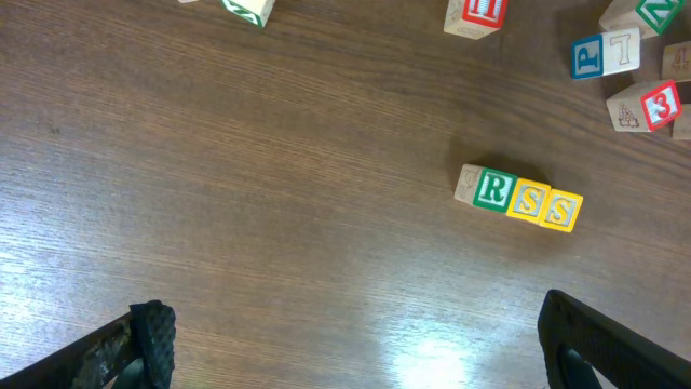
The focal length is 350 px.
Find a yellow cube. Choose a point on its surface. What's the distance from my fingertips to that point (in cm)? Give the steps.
Where the fingertips would meet: pixel (341, 319), depth ≈ 9.5 cm
Yellow cube: pixel (559, 212), depth ≈ 27.2 cm
Ahead = object depth - fingertip depth = 27.2 - 9.5 = 17.7 cm
Right of the fingertips ≈ 16.8 cm
Down from the fingertips ≈ -2.0 cm
Total distance = √(ahead² + right² + down²) = √(17.7² + 16.8² + (-2.0)²) = 24.5 cm
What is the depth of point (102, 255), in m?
0.260
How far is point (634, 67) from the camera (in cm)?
25.9
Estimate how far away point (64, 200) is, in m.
0.249
